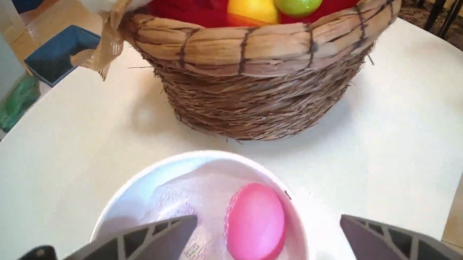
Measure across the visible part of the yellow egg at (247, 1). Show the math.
True span ≈ 3.2 cm
Opposite edges: (228, 1), (273, 1)
Apparent span = 273 - 228 = 45 px
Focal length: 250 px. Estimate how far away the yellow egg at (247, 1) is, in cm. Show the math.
Depth = focal length × true span / apparent span = 250 × 3.2 / 45 = 17.8 cm
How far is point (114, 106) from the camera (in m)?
0.27
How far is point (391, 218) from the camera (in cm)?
20.9
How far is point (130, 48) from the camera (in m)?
0.32
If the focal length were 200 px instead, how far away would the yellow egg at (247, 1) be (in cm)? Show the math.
Depth = focal length × true span / apparent span = 200 × 3.2 / 45 = 14.2 cm
